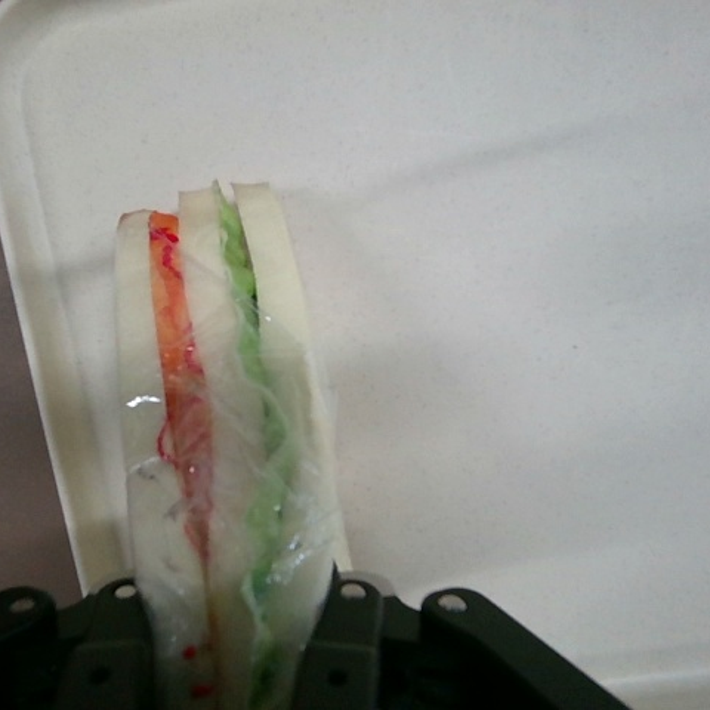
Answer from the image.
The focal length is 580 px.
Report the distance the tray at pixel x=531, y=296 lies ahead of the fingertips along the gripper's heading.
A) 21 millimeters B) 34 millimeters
B
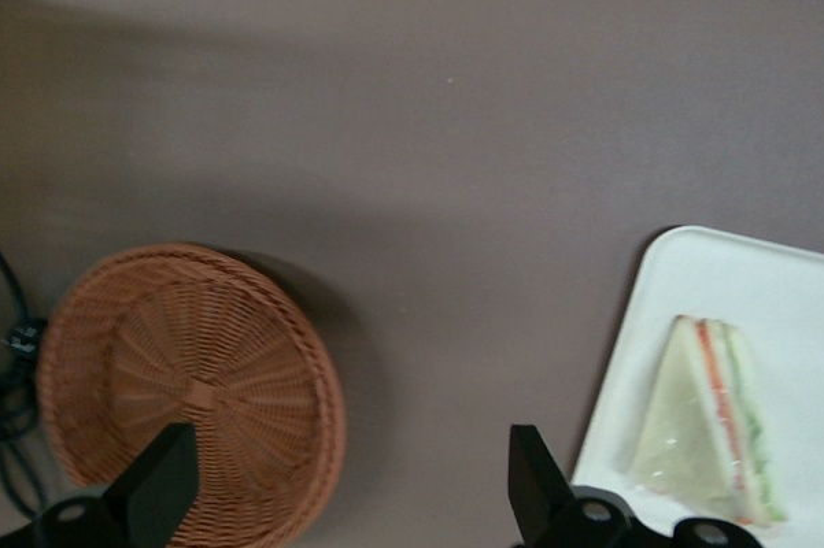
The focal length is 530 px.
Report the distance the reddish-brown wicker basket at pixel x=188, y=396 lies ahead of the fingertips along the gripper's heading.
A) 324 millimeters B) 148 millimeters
A
